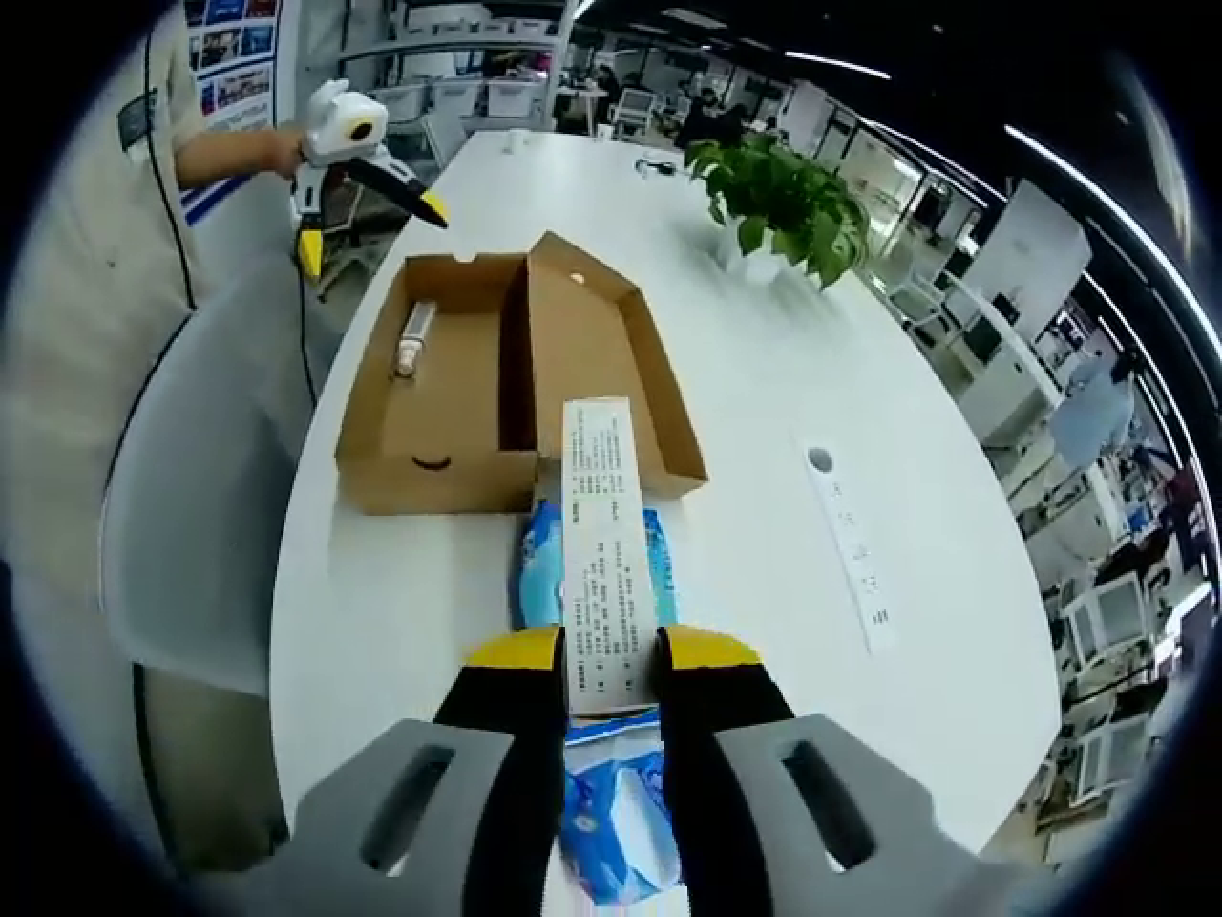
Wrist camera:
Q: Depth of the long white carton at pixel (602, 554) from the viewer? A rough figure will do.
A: around 5 in
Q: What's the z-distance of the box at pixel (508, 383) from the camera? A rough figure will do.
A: around 17 in
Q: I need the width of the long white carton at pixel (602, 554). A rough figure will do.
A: around 1 in
